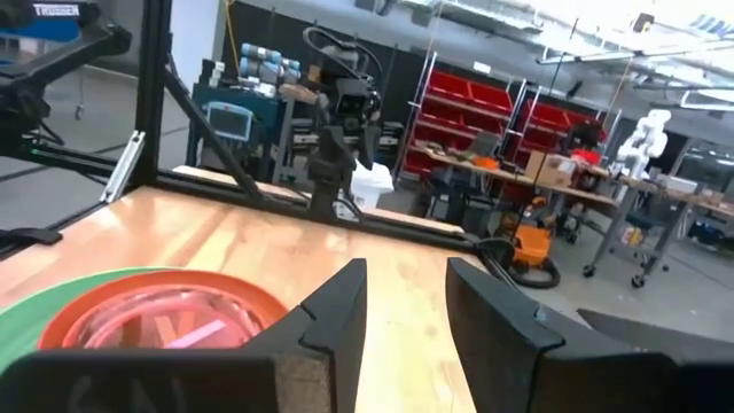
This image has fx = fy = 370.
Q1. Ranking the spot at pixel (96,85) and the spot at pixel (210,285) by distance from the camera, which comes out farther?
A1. spot at pixel (96,85)

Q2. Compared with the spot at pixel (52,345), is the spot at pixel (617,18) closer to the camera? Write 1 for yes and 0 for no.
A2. 0

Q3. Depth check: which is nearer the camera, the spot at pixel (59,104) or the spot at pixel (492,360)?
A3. spot at pixel (492,360)

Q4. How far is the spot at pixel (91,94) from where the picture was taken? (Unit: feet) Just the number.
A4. 15.3

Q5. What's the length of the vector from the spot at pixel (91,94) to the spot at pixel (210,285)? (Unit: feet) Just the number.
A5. 18.5

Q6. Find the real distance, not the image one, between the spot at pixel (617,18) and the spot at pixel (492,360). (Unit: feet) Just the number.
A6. 20.0

